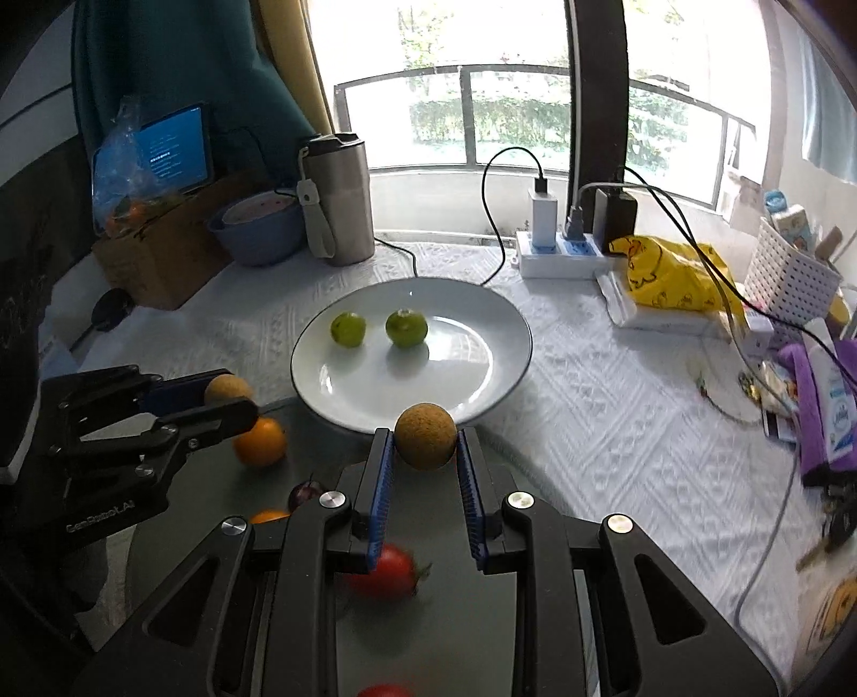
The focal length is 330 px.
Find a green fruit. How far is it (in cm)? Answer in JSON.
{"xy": [406, 325], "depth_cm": 25.3}
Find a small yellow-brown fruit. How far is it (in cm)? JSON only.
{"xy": [423, 431], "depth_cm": 11.4}
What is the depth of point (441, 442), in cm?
11.3
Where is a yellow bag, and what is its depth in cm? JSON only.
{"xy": [668, 274], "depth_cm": 22.3}
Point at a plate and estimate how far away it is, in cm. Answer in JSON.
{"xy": [474, 356], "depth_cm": 25.1}
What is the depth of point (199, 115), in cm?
36.0
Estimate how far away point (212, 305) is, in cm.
37.2
